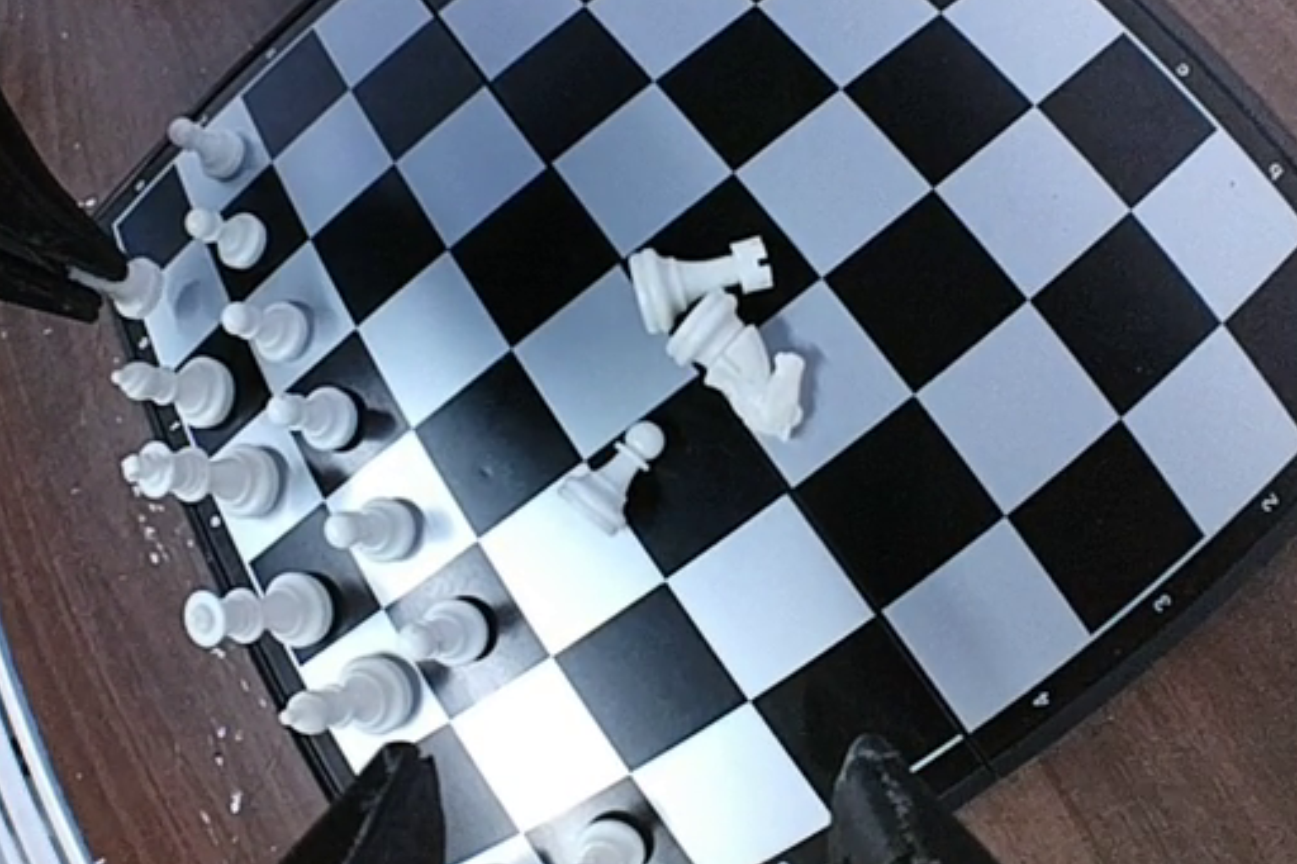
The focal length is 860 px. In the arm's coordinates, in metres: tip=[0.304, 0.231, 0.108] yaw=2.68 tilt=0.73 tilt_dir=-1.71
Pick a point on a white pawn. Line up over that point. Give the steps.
White pawn: pixel (596, 492)
Where the gripper would land: (740, 682)
Offset right in the image ~ -0.026 m
Offset up in the image ~ 0.042 m
Image right, in the arm's axes = (cos(yaw), sin(yaw)) = (cos(2.68), sin(2.68)) = (-0.895, 0.445)
Image up, in the arm's axes = (-sin(yaw), cos(yaw)) = (-0.445, -0.895)
Move = offset right * image right + offset up * image up = -0.026 * (-0.895, 0.445) + 0.042 * (-0.445, -0.895) = (0.005, -0.049) m
New position = tip + move = (0.304, 0.231) + (0.005, -0.049) = (0.309, 0.182) m
Length of the move = sqrt(0.005**2 + (-0.049)**2) = 0.049 m
Already lined up (within 0.02 m)? 0.049 >= 0.02, so no
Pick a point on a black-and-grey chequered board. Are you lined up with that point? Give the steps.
Black-and-grey chequered board: pixel (733, 6)
Where the gripper would land: (740, 682)
Offset right in the image ~ 0.007 m
Offset up in the image ~ 0.156 m
Image right, in the arm's axes = (cos(yaw), sin(yaw)) = (cos(2.68), sin(2.68)) = (-0.895, 0.445)
Image up, in the arm's axes = (-sin(yaw), cos(yaw)) = (-0.445, -0.895)
Move = offset right * image right + offset up * image up = 0.007 * (-0.895, 0.445) + 0.156 * (-0.445, -0.895) = (-0.076, -0.137) m
New position = tip + move = (0.304, 0.231) + (-0.076, -0.137) = (0.228, 0.094) m
Length of the move = sqrt((-0.076)**2 + (-0.137)**2) = 0.157 m
Lined up (within 0.02 m)? 0.157 >= 0.02, so no
